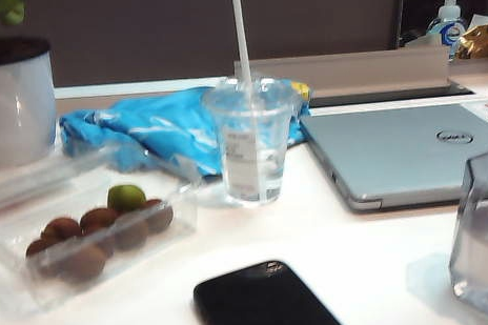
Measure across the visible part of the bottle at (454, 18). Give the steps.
Actual span ≈ 5.8 cm
Endpoints: (438, 12), (466, 23)
Apparent span = sqrt((466 - 438)^2 + (23 - 12)^2) = 30 px
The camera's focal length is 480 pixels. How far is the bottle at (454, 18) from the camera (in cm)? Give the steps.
Distance = focal length * actual span / apparent span = 480 * 5.8 / 30 = 92.8 cm
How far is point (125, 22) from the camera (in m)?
0.739
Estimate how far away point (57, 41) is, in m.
0.739
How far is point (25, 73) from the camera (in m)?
0.516
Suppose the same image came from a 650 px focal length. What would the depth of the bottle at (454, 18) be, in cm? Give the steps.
Distance = focal length * actual span / apparent span = 650 * 5.8 / 30 = 125.7 cm
